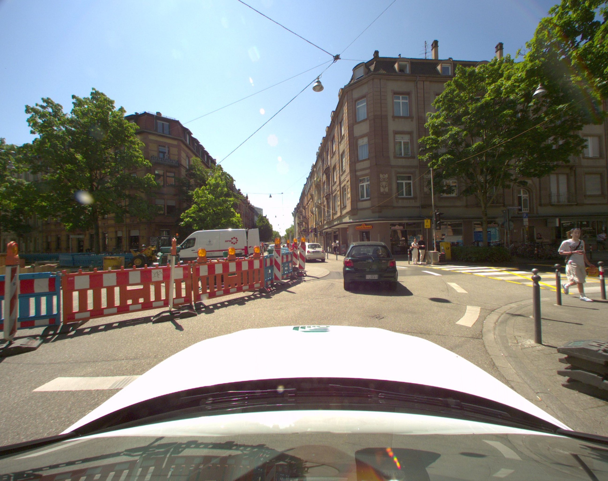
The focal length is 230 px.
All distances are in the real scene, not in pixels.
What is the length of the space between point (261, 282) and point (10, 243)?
198 feet

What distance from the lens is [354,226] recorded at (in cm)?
2098

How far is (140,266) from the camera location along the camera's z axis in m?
18.0

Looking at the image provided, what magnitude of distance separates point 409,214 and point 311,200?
39.8 meters

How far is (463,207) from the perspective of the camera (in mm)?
20000

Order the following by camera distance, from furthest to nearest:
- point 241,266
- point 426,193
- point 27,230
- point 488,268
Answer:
point 27,230 → point 426,193 → point 488,268 → point 241,266

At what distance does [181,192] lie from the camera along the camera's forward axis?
2974cm

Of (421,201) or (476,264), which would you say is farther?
(421,201)

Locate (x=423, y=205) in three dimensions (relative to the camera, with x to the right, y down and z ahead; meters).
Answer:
(9.98, -2.89, 19.77)

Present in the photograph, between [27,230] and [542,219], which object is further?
[27,230]

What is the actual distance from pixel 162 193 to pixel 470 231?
33.8 m

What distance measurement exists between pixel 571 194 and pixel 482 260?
16.0 meters

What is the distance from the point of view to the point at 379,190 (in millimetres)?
19435

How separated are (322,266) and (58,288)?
10481 millimetres

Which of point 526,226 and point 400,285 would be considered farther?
point 526,226

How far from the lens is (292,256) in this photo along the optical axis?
859 cm

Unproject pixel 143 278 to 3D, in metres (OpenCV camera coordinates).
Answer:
(-3.72, 0.87, 5.12)

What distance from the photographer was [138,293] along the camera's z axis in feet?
24.2

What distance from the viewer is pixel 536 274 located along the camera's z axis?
9.34 m

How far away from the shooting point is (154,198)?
28842 millimetres

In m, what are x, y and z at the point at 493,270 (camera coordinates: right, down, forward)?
(8.54, 1.45, 10.51)

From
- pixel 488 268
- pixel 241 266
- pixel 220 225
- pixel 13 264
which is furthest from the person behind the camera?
pixel 220 225

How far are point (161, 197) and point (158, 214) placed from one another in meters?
2.34
